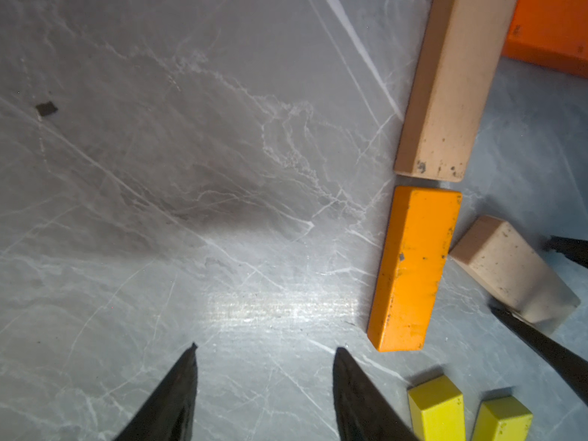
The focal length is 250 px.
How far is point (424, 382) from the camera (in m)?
0.173
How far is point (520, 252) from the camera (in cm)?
13.7
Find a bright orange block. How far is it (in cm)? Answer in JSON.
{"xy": [425, 209], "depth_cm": 12.2}
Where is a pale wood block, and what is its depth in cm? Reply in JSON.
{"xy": [492, 252], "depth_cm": 13.4}
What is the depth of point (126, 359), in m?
0.134
